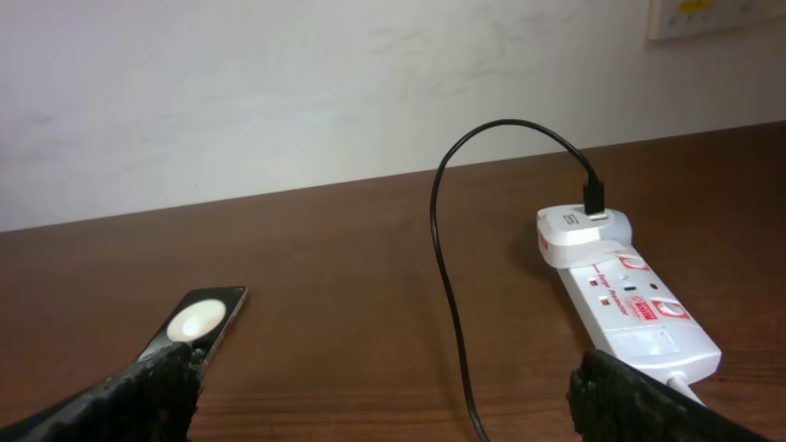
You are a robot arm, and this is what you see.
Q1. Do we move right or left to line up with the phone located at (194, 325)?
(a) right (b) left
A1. b

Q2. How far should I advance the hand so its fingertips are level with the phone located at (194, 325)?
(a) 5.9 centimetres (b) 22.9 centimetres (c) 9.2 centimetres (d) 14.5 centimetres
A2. b

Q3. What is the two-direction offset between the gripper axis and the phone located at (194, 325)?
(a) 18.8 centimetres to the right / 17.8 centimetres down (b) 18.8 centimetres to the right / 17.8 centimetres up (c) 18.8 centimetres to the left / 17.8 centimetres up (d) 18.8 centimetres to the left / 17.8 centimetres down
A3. d

